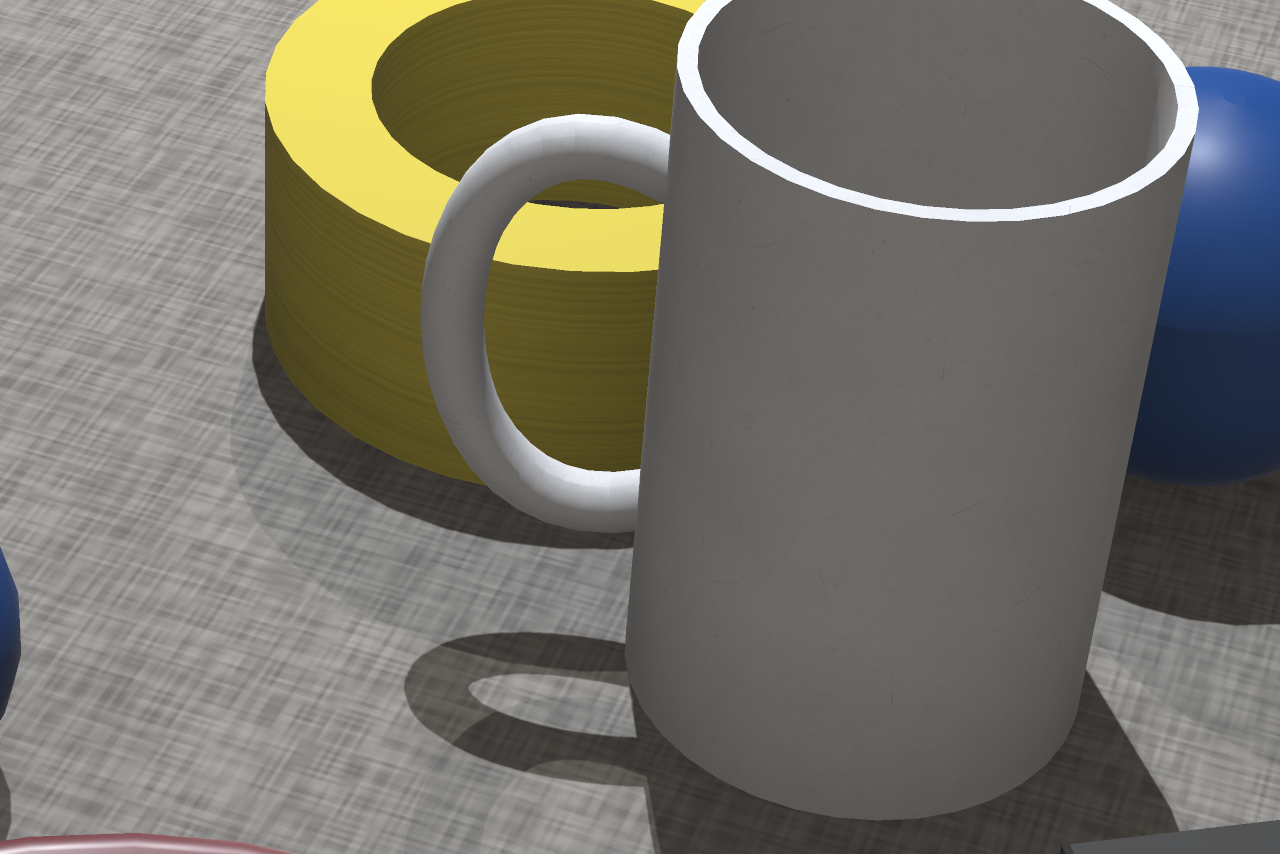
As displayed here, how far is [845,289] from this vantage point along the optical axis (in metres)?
0.451

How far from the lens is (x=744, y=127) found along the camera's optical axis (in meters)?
0.505

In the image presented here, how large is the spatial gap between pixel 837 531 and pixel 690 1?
17.1 centimetres

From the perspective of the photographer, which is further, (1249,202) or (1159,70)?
(1249,202)

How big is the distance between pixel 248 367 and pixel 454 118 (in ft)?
0.223

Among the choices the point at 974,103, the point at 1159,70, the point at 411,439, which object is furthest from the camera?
the point at 411,439

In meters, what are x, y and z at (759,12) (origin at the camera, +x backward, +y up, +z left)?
(-0.493, 0.063, -0.018)

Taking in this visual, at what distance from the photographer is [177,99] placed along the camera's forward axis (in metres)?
0.665

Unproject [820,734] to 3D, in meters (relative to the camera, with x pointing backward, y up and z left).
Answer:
(-0.499, -0.048, -0.028)

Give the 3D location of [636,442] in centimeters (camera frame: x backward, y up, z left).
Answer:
(-56.4, -0.3, 0.1)

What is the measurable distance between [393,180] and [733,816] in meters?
0.129

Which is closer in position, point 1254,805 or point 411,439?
point 1254,805

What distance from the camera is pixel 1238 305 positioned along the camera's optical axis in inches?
21.07

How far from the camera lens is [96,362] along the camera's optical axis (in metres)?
0.591

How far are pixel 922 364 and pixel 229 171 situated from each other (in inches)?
9.01

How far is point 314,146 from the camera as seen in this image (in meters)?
0.565

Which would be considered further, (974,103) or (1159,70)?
(974,103)

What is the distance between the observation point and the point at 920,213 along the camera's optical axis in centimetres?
44.2

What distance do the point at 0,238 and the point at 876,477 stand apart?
0.223 meters

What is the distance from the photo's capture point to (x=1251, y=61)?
2.324 feet

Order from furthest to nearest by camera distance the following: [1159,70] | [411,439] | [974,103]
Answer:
1. [411,439]
2. [974,103]
3. [1159,70]

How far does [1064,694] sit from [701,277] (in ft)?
0.324

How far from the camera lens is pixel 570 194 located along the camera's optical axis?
2.113ft
